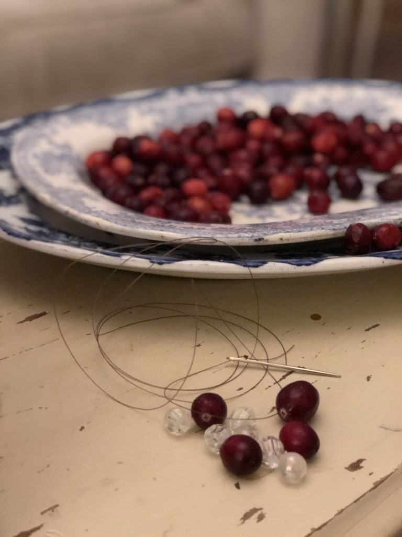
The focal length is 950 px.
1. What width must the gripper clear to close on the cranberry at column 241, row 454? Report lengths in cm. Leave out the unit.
1.6
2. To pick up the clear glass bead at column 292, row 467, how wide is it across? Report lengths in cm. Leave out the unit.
1.2
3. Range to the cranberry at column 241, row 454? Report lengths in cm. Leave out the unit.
35.8
